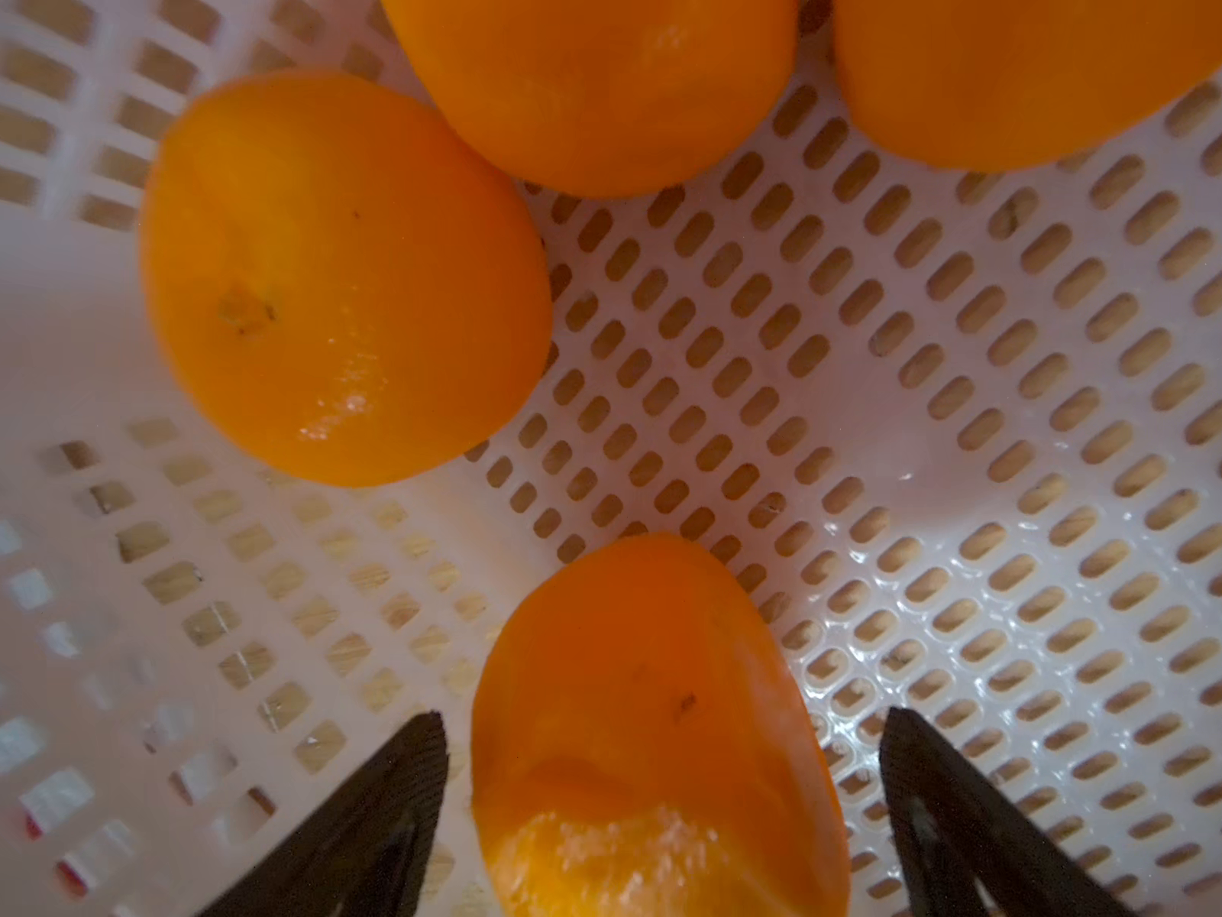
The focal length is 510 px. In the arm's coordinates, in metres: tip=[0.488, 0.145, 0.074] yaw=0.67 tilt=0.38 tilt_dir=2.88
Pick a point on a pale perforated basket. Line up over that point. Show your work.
Pale perforated basket: at (1020, 418)
Going straight down, the gripper lands at: (670, 740)
Gap right in the picture ≈ 0.071 m
Gap up in the picture ≈ 0.054 m
Picture right, in the arm's axes = (cos(yaw), sin(yaw)) = (cos(0.67), sin(0.67)) = (0.784, 0.621)
Picture up, in the arm's axes = (-sin(yaw), cos(yaw)) = (-0.621, 0.784)
Move = gap right × picture right + gap up × picture up = 0.071 × (0.784, 0.621) + 0.054 × (-0.621, 0.784) = (0.022, 0.086) m
Goal = tip + move = (0.488, 0.145) + (0.022, 0.086) = (0.510, 0.231) m
Distance to move = √(0.022² + 0.086²) = 0.089 m
Already lined up (within 0.02 m)? 0.089 ≥ 0.02, so no
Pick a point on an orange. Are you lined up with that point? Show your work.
Orange: at (348, 288)
Going straight down, the gripper lands at: (670, 740)
Gap right in the picture ≈ -0.054 m
Gap up in the picture ≈ 0.076 m
Picture right, in the arm's axes = (cos(yaw), sin(yaw)) = (cos(0.67), sin(0.67)) = (0.784, 0.621)
Picture up, in the arm's axes = (-sin(yaw), cos(yaw)) = (-0.621, 0.784)
Move = gap right × picture right + gap up × picture up = -0.054 × (0.784, 0.621) + 0.076 × (-0.621, 0.784) = (-0.090, 0.026) m
Goal = tip + move = (0.488, 0.145) + (-0.090, 0.026) = (0.398, 0.171) m
Distance to move = √((-0.090)² + 0.026²) = 0.094 m
Lined up (within 0.02 m)? 0.094 ≥ 0.02, so no
